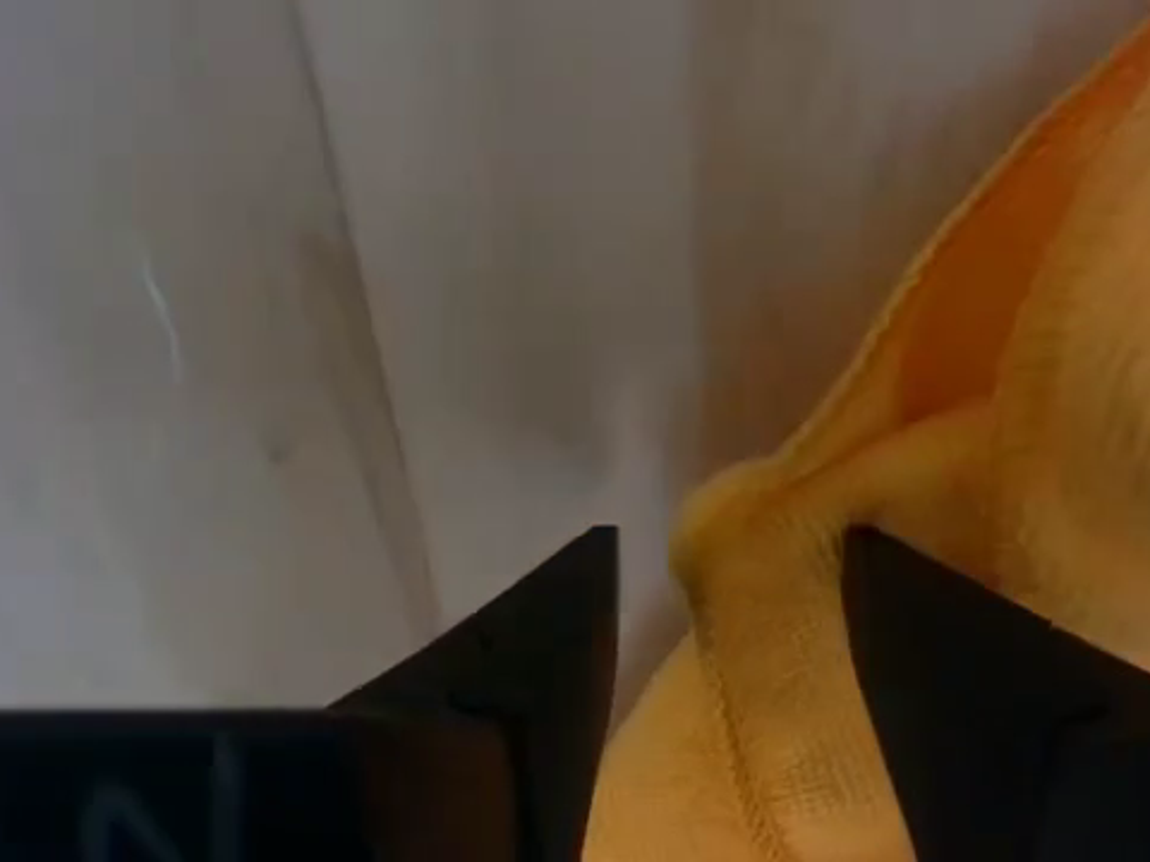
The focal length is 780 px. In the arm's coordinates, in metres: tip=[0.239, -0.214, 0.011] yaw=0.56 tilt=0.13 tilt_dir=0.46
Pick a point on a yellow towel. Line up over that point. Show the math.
Yellow towel: at (1124, 417)
Spot straight below the gripper: (744, 567)
Gap right in the picture ≈ 0.048 m
Gap up in the picture ≈ 0.023 m
Picture right, in the arm's axes = (cos(yaw), sin(yaw)) = (cos(0.56), sin(0.56)) = (0.847, 0.531)
Picture up, in the arm's axes = (-sin(yaw), cos(yaw)) = (-0.531, 0.847)
Move = gap right * picture right + gap up * picture up = 0.048 * (0.847, 0.531) + 0.023 * (-0.531, 0.847) = (0.028, 0.045) m
Target = tip + move = (0.239, -0.214) + (0.028, 0.045) = (0.267, -0.169) m
Distance to move = sqrt(0.028^2 + 0.045^2) = 0.053 m
Lined up already (within 0.02 m)? 0.053 >= 0.02, so no
